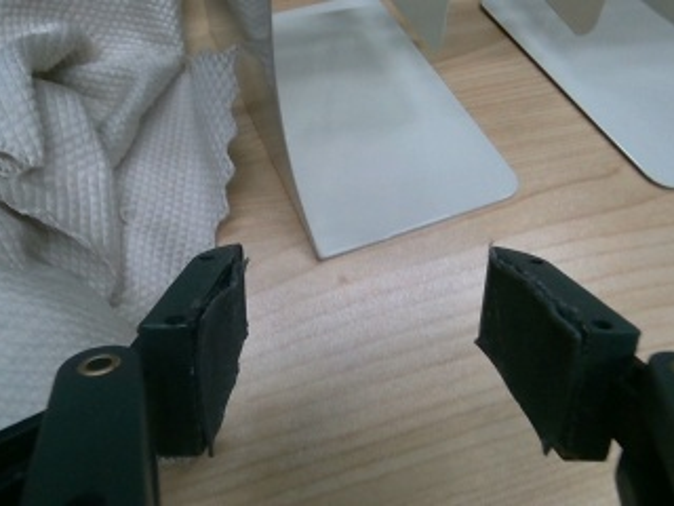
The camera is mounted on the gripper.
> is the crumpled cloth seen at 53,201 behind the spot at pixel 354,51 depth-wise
no
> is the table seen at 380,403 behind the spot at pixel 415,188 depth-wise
no
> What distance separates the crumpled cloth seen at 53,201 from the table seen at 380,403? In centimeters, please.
about 11.5 centimeters
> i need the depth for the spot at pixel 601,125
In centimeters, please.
about 19.5 centimeters
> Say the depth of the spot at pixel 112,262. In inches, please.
about 5.5 inches
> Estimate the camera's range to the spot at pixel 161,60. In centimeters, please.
about 19.0 centimeters
